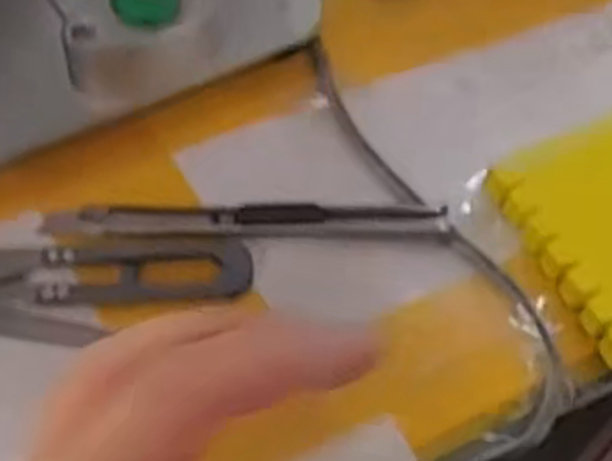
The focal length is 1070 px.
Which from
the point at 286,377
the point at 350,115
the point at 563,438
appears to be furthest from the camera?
the point at 563,438

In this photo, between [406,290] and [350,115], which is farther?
[350,115]

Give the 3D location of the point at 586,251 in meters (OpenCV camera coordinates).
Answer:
(0.091, 0.007, 0.348)

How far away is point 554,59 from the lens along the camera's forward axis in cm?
40.9

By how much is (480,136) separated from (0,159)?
16.8 cm

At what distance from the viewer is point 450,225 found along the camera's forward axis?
1.184ft

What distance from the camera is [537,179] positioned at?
0.36 meters

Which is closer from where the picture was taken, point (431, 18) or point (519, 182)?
point (519, 182)

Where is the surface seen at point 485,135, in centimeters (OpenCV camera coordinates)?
(6.4, -3.4, 38.3)

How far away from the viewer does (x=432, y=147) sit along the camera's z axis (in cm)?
37.8

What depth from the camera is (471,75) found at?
401 mm

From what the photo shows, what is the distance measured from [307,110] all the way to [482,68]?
0.229 ft

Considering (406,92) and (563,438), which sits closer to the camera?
(406,92)

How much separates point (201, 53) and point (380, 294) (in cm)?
10.4

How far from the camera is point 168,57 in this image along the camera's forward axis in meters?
0.36

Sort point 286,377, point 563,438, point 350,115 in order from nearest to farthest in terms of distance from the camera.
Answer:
point 286,377, point 350,115, point 563,438

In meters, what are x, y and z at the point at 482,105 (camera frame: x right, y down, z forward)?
(0.064, -0.046, 0.392)

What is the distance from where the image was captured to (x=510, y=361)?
0.34 metres

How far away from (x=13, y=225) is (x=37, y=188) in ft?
0.05

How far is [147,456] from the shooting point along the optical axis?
0.20 metres

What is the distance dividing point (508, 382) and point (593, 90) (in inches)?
4.97

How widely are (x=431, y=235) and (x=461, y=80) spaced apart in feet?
0.23

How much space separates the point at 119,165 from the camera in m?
0.37
